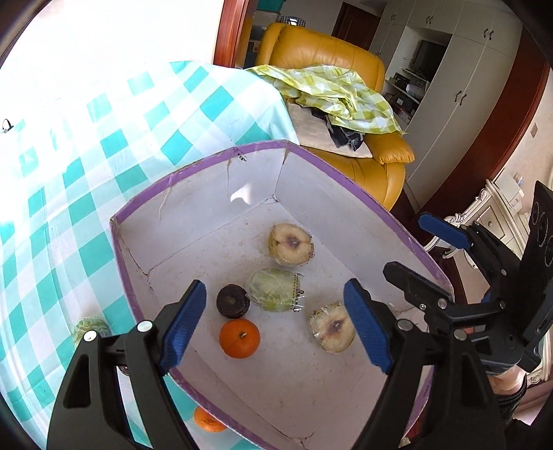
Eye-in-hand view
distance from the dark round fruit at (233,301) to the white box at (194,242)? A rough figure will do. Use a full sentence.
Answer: distance from the dark round fruit to the white box is roughly 11 centimetres
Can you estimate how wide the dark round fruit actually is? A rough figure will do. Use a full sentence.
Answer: A gripper closing on the dark round fruit needs an opening of about 4 centimetres.
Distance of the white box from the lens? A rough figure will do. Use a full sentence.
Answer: The white box sits 29 centimetres from the camera.
